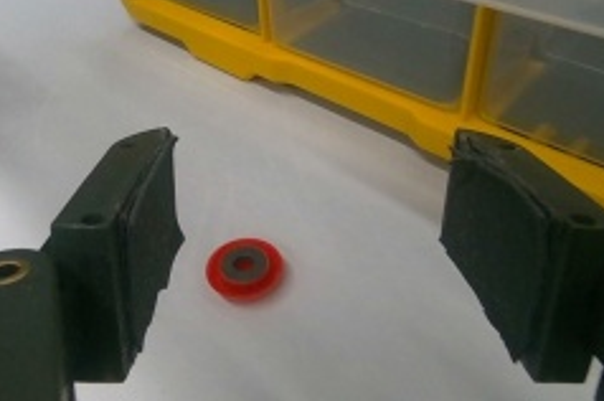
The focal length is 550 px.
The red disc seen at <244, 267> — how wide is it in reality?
2.9 centimetres
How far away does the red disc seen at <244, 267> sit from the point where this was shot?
21.0 centimetres
